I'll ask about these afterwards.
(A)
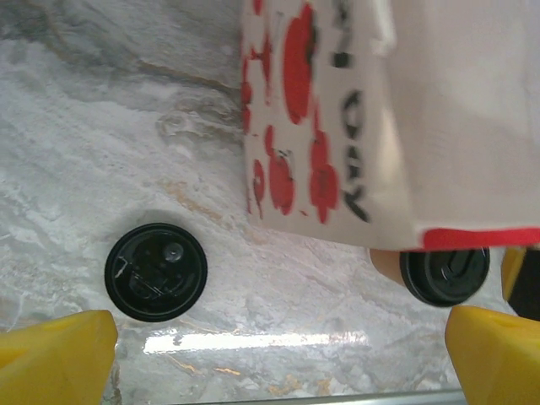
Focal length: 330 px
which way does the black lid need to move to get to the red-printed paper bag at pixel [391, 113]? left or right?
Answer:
right
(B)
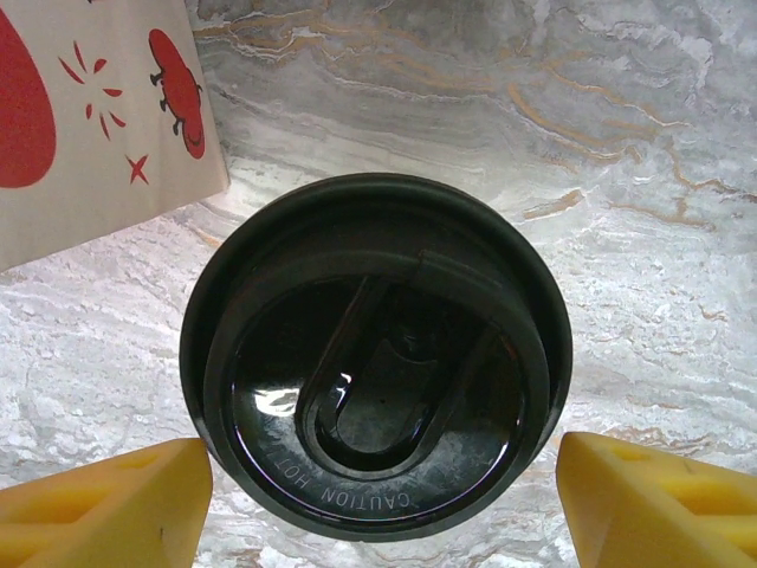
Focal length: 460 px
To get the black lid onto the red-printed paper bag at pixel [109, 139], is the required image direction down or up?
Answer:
up
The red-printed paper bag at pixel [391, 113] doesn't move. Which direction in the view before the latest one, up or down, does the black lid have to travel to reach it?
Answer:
up
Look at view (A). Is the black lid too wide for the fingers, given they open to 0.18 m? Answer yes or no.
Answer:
no
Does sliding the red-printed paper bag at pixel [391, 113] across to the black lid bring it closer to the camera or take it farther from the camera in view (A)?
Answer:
farther
